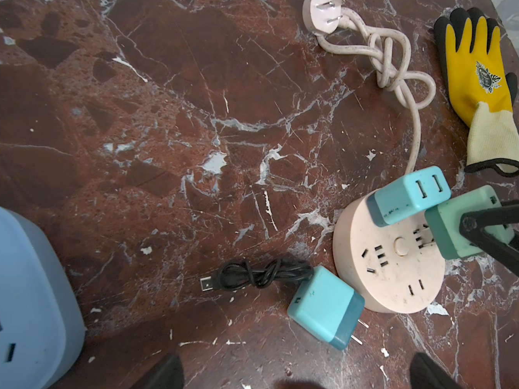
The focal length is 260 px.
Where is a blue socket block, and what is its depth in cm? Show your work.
Location: (327, 306)
Edges: (310, 333), (346, 284)
Size in pixels = √((346 - 310)² + (333 - 284)²) = 61 px
Physical size ≈ 4.2 cm
Depth = focal length × physical size / size in pixels = 260 × 4.2 / 61 = 17.9 cm
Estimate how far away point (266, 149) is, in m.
0.227
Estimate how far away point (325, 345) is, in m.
0.205
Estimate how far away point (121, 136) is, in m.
0.185
